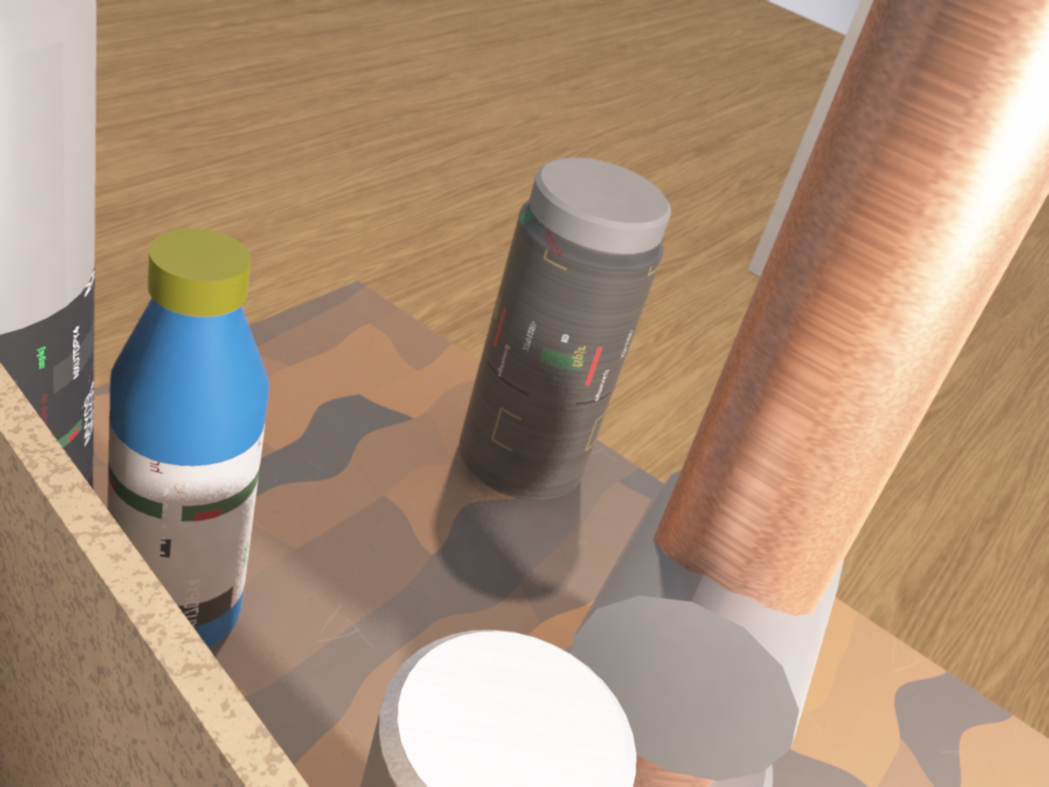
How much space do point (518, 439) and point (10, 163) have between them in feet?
0.894

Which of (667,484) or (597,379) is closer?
(667,484)

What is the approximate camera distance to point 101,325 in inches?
72.89

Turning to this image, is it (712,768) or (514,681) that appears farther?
(712,768)

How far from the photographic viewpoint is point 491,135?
2.848 meters

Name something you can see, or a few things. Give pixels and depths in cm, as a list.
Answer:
- bottle [191, 427]: 34.5 cm

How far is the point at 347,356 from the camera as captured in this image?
583 millimetres

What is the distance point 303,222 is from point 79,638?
6.909 feet

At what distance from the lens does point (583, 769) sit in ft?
0.878

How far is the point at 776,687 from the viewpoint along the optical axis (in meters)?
0.309

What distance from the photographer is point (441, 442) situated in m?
0.545

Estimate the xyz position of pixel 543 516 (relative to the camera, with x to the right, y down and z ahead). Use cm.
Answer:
(0.9, 5.8, 52.0)

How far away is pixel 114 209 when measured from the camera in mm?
2144

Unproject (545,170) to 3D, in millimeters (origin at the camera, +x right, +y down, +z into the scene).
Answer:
(9, -93, 457)

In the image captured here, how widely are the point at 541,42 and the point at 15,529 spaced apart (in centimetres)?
345.5

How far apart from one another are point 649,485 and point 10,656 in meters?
0.333

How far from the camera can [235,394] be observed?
351 mm

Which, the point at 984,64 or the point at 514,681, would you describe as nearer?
the point at 984,64
